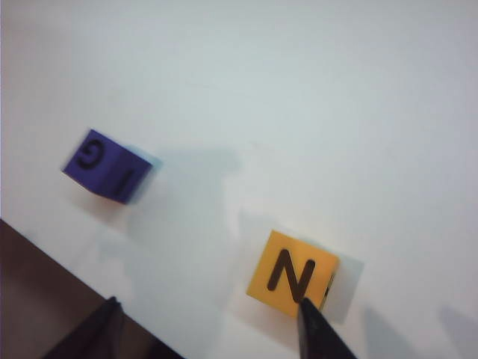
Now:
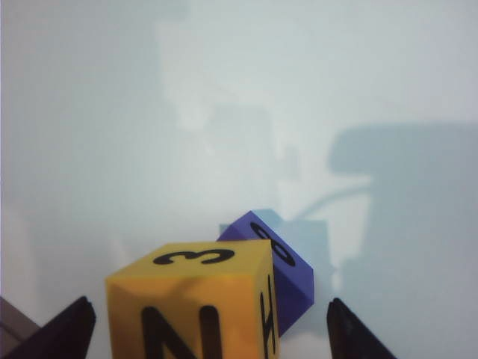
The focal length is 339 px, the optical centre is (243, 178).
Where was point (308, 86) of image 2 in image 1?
[159, 80]
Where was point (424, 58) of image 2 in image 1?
[204, 60]
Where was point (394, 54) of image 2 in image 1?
[192, 61]
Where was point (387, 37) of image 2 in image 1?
[190, 55]
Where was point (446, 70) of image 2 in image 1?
[212, 63]
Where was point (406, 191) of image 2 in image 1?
[198, 115]
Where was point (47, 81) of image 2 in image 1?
[49, 100]
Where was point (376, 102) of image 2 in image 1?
[186, 81]
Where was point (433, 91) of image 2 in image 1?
[208, 72]
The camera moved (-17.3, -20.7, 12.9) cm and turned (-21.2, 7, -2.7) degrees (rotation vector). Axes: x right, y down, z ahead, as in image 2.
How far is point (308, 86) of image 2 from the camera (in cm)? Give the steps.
Same point in image 1: (159, 80)
Lens distortion: small
With the camera's turn undone = (159, 80) rotated by (21.2, -7, 2.7) degrees = (99, -96)
Shift in x = 99 − 308 = -209 px
Pixels from centre = 99 − 243 = -144 px
Depth = (focal length × move right − pixels from centre × move ahead) ÷ shift = (339 × (-17.3) − (-144) × 12.9) ÷ (-209) = (-5864.7 − (-1857.6)) ÷ (-209) = -4007.1 ÷ (-209) = 19.2 cm
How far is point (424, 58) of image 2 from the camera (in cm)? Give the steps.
Same point in image 1: (204, 60)
Lens distortion: small
With the camera's turn undone = (204, 60) rotated by (21.2, -7, 2.7) degrees = (156, -120)
Shift in x = 156 − 424 = -268 px
Pixels from centre = 156 − 243 = -87 px
Depth = (focal length × move right − pixels from centre × move ahead) ÷ shift = (339 × (-17.3) − (-87) × 12.9) ÷ (-268) = (-5864.7 − (-1122.3)) ÷ (-268) = -4742.4 ÷ (-268) = 17.7 cm
